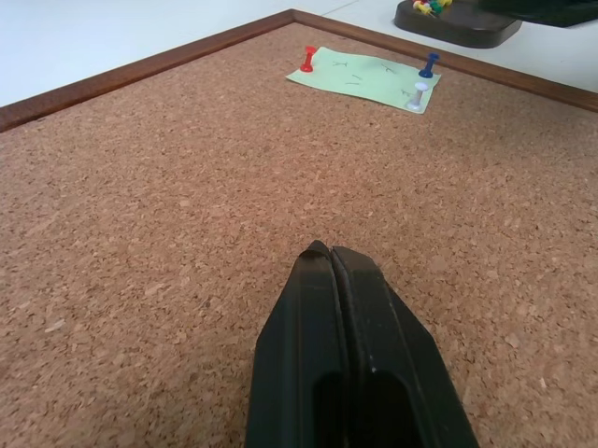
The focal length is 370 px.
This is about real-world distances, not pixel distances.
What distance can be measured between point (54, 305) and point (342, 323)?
0.262ft

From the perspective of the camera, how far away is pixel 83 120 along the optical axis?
162mm

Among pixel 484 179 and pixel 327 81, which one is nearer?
pixel 484 179

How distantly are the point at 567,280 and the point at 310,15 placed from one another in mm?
248

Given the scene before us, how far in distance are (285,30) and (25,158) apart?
18.8 centimetres

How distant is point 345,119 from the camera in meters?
0.17

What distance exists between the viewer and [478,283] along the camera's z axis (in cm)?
10.7

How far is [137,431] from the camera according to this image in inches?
3.08

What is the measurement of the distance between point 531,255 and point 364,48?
176mm

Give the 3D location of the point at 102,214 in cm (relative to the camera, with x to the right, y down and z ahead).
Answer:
(-6.6, -0.5, 12.2)

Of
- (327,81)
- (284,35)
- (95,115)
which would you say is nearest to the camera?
(95,115)

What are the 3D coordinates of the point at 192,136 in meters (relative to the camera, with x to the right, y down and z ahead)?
(-0.045, -0.040, 0.155)

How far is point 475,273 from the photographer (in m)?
0.11

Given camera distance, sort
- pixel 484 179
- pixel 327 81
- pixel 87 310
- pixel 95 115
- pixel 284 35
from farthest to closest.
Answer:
pixel 284 35, pixel 327 81, pixel 95 115, pixel 484 179, pixel 87 310

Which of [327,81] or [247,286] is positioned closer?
[247,286]

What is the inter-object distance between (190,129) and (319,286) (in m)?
0.11

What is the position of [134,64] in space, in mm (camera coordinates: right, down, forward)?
(-93, -94, 204)

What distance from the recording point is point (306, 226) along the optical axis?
121mm

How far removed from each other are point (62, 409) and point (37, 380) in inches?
0.41

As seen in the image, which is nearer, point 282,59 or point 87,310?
point 87,310

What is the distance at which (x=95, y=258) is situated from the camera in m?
0.11

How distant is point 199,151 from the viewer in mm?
148

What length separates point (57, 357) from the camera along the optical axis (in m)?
0.09
